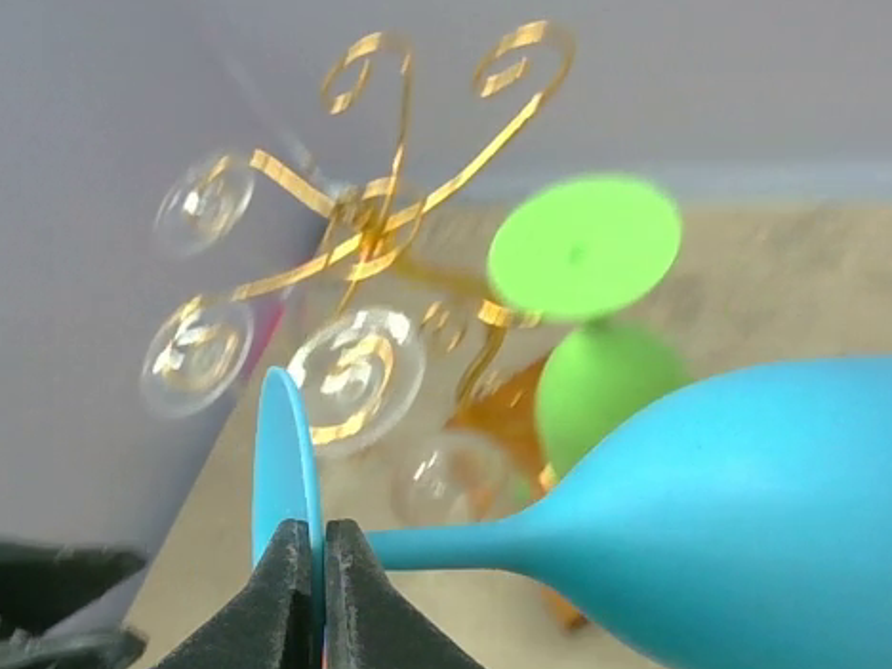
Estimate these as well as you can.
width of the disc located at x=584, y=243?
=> about 8 cm
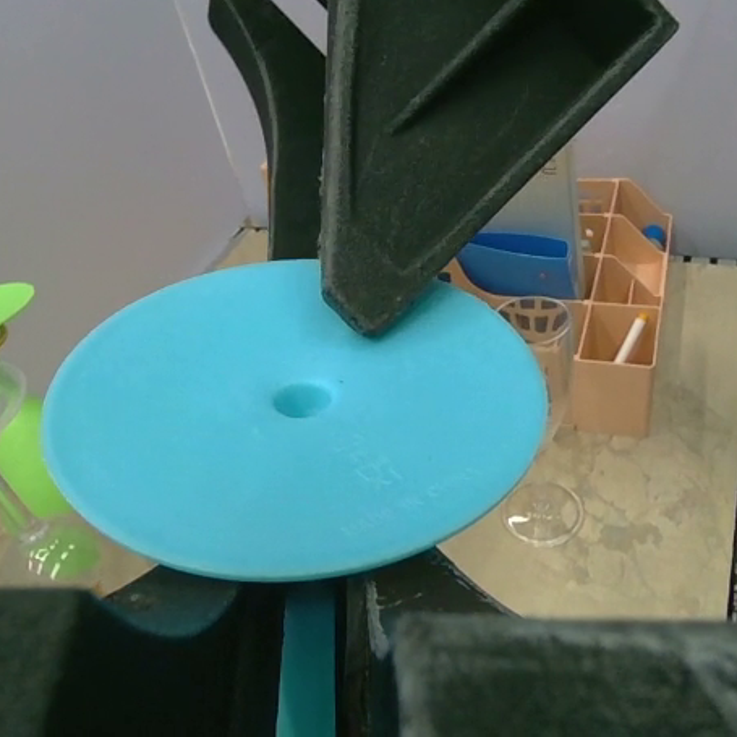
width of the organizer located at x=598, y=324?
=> about 8 cm
